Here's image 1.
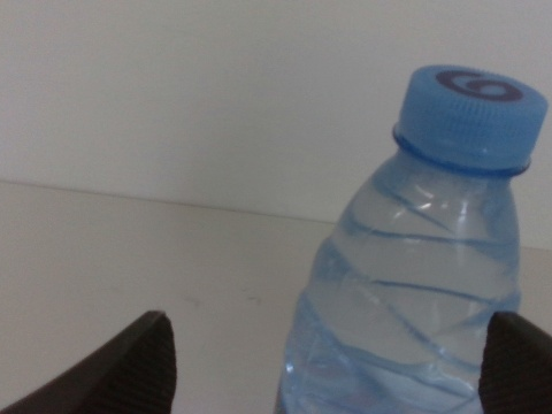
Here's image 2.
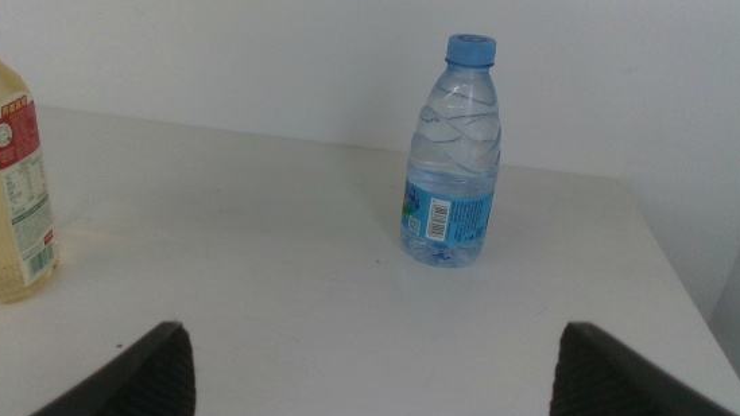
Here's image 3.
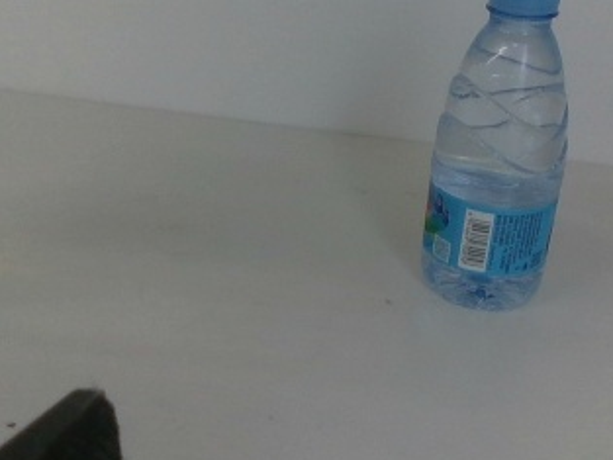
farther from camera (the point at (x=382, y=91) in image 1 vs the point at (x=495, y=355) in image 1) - The point at (x=382, y=91) in image 1
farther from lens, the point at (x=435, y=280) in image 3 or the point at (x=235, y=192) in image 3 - The point at (x=235, y=192) in image 3
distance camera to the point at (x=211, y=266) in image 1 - 0.324 m
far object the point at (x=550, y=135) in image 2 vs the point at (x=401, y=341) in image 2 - The point at (x=550, y=135) in image 2
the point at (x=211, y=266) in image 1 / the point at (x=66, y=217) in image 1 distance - 0.104 m
